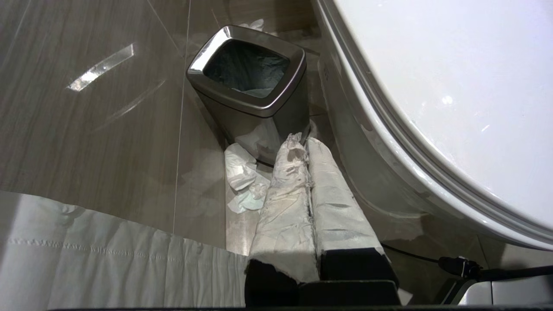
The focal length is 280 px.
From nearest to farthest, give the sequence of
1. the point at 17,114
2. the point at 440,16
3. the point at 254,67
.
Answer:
1. the point at 17,114
2. the point at 440,16
3. the point at 254,67

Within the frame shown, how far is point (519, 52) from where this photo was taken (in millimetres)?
316

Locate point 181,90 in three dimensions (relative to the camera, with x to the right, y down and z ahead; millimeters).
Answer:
(-194, -144, 574)

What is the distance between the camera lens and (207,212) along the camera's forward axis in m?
0.615

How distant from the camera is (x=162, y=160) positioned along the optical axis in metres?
0.458

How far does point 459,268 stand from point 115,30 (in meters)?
0.666

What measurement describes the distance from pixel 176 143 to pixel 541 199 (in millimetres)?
509

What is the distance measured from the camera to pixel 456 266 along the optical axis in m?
0.497

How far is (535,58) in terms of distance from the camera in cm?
31.1

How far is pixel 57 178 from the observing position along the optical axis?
26.6cm

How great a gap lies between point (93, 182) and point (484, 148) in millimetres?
418

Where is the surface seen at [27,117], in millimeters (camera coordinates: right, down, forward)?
(-218, -38, 243)

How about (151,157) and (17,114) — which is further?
(151,157)

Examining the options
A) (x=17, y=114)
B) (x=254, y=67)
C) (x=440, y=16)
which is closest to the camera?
(x=17, y=114)

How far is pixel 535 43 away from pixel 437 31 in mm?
104

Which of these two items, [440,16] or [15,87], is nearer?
[15,87]

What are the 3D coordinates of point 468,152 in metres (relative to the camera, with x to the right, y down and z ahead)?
(0.196, -0.008, 0.282)

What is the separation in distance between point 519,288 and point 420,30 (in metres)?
0.385

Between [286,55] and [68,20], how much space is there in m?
0.377

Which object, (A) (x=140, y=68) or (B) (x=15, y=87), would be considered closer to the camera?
(B) (x=15, y=87)

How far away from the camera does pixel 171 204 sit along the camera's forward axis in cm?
47.0

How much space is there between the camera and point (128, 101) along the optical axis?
390 millimetres

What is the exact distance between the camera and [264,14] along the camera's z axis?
0.932m
